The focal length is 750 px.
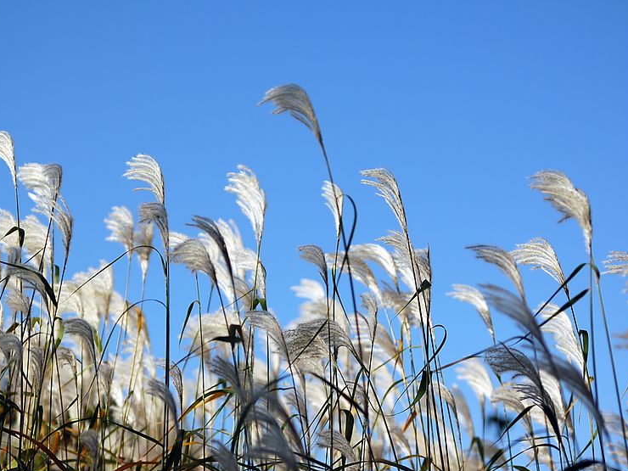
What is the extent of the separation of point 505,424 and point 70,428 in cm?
230

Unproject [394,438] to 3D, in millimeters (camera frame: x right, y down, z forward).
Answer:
(345, 873, 3232)

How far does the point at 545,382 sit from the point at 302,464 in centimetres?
83

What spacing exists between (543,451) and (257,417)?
181 centimetres

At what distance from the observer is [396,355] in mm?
3273

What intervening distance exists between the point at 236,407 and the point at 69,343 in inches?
124

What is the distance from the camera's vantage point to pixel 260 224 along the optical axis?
3.09m

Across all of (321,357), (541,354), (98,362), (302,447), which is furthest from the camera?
(98,362)

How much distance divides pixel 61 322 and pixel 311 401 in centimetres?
118

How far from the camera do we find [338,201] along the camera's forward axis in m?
2.80

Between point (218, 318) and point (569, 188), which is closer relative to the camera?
point (569, 188)

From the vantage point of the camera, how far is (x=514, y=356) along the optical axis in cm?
203

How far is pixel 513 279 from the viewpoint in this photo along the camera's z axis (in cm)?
237

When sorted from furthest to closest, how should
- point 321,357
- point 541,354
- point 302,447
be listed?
1. point 321,357
2. point 302,447
3. point 541,354

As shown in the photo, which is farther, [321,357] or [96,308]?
[96,308]

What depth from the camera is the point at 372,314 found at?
2.95m

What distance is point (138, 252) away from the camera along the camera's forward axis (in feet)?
13.6

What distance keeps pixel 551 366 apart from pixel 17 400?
9.53 feet

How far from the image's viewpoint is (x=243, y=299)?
10.9 ft

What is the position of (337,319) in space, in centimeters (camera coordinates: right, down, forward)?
(11, 40, 357)

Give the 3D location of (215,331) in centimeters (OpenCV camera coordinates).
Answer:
(-41, 40, 318)

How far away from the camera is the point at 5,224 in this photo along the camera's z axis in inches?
144
